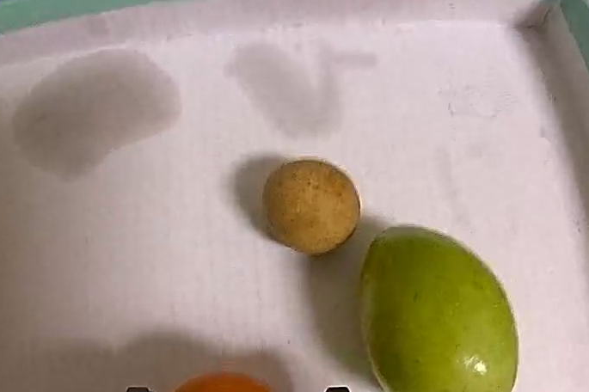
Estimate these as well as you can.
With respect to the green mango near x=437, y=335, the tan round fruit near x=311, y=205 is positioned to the left in the frame.
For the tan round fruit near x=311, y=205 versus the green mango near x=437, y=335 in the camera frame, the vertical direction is up.
